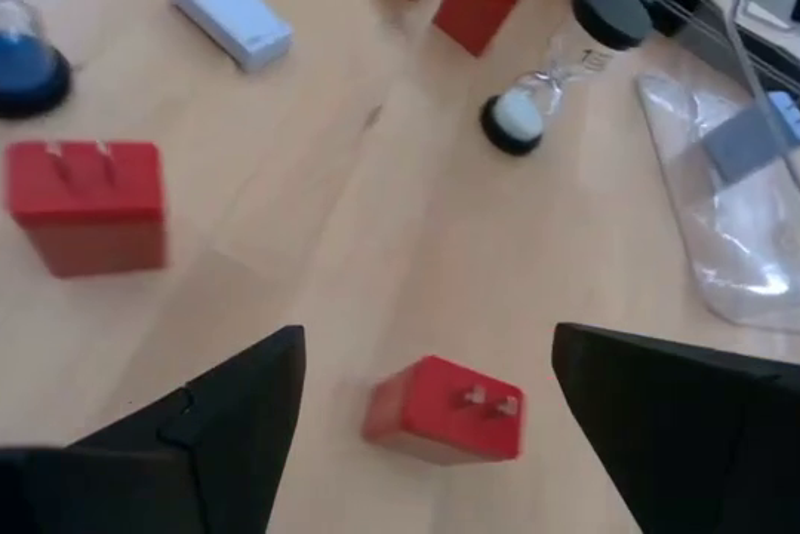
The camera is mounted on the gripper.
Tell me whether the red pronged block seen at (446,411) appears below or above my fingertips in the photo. Below
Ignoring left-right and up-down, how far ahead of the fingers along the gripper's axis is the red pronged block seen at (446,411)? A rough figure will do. About 5 cm
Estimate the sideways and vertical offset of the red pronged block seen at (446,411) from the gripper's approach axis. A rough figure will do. Right 1 cm and down 5 cm
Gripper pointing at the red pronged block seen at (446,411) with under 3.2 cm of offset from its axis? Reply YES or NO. NO
